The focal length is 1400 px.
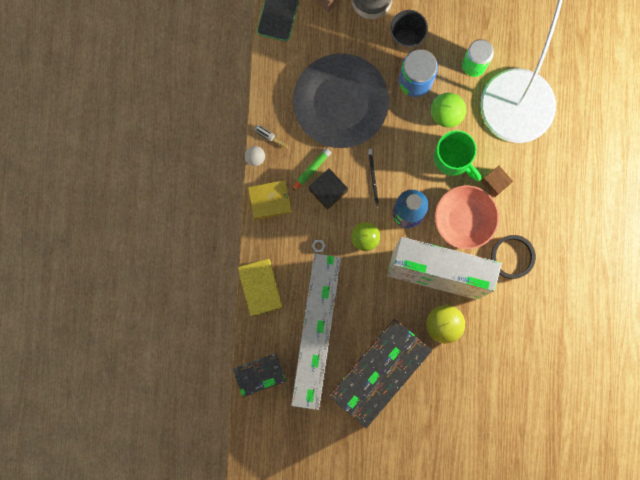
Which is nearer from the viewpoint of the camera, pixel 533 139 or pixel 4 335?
pixel 533 139

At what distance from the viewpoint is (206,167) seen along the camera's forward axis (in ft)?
12.463

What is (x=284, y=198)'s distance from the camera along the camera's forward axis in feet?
9.742

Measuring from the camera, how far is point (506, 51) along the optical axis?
3026 millimetres

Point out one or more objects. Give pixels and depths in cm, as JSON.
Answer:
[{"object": "bottle", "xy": [410, 208], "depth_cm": 279.8}, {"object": "cup", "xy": [408, 30], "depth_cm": 302.7}]

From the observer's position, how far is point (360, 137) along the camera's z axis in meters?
2.992

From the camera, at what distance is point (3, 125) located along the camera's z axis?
381.0 centimetres

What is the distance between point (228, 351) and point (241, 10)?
930 millimetres

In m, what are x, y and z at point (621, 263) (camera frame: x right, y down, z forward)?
(0.640, 0.050, 2.982)

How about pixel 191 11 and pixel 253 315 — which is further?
pixel 191 11

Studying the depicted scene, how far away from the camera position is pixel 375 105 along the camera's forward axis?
300.5 centimetres

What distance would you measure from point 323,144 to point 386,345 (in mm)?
454

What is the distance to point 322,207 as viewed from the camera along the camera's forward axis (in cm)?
299.4

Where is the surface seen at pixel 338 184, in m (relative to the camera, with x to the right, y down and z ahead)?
(0.039, -0.116, 2.939)

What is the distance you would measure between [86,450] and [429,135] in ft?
4.471

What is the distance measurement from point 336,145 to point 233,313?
2.985 ft

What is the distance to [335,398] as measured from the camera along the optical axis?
2.859 m
